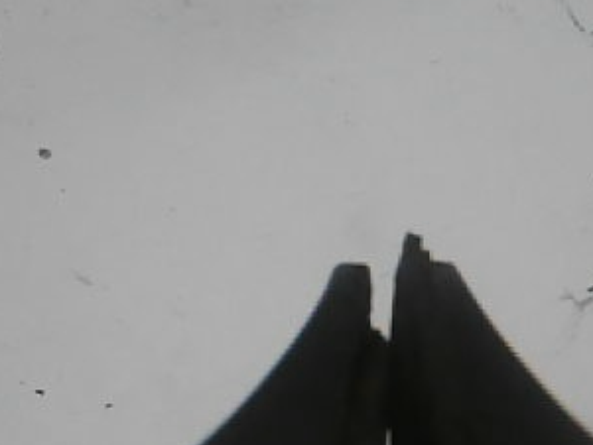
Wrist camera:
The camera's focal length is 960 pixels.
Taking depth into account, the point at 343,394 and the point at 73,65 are 310 millimeters apart.
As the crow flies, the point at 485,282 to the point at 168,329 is 108 millimeters.
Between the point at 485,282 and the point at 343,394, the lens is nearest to the point at 343,394.
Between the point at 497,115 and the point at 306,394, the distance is 277 millimeters.
